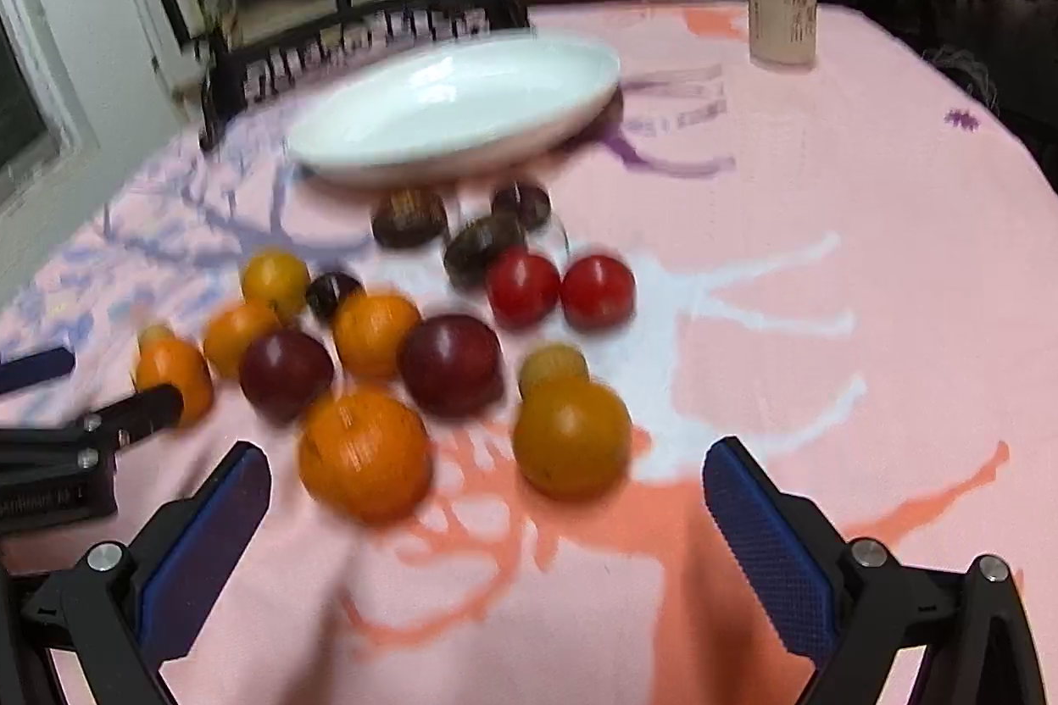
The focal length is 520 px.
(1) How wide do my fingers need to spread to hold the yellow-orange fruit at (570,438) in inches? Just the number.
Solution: 1.4
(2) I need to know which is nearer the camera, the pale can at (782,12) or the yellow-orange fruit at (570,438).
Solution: yellow-orange fruit
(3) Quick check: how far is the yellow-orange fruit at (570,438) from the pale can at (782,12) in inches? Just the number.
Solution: 16.2
